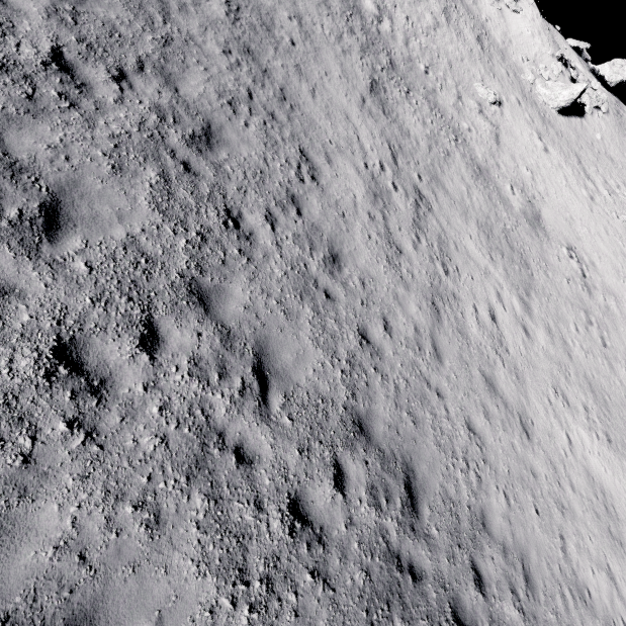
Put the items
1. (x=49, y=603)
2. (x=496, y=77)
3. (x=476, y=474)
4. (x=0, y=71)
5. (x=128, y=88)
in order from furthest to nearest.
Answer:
(x=496, y=77)
(x=476, y=474)
(x=128, y=88)
(x=0, y=71)
(x=49, y=603)

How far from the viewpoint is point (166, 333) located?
17.1ft

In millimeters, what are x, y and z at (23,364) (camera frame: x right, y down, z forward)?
(-3601, 647, 4028)

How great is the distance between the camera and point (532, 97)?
26.2m

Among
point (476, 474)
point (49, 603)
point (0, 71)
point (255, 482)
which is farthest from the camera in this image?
point (476, 474)

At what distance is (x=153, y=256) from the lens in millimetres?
5626

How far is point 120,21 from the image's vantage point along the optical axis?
7526 millimetres

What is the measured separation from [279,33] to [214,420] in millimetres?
13643

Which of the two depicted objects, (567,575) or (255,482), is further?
(567,575)

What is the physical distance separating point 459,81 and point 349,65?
10.7m

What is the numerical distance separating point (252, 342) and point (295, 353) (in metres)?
0.96

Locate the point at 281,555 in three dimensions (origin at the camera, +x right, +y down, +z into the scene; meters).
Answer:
(-0.47, 3.64, 4.83)

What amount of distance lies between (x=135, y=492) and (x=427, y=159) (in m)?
16.2

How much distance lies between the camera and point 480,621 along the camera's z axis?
6475mm

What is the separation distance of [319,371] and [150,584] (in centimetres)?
407

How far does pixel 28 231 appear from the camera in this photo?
4680mm

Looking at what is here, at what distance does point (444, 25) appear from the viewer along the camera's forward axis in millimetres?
22357

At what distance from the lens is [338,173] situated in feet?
34.5

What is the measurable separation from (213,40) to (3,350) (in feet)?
32.6

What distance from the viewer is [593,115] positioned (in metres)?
30.5

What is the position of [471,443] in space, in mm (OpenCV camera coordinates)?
(4248, 3504, 8638)

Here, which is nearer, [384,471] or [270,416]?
[270,416]

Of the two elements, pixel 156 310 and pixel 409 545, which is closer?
pixel 156 310
